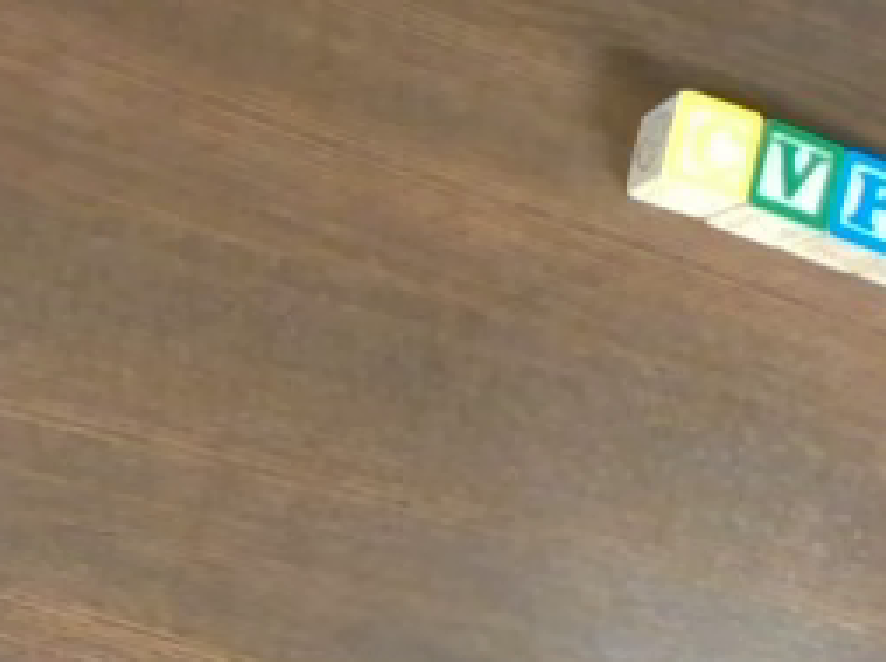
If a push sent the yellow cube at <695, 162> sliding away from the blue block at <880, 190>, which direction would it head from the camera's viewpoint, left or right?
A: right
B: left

B

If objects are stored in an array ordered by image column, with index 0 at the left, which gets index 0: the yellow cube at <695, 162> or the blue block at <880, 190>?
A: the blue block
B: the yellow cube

B

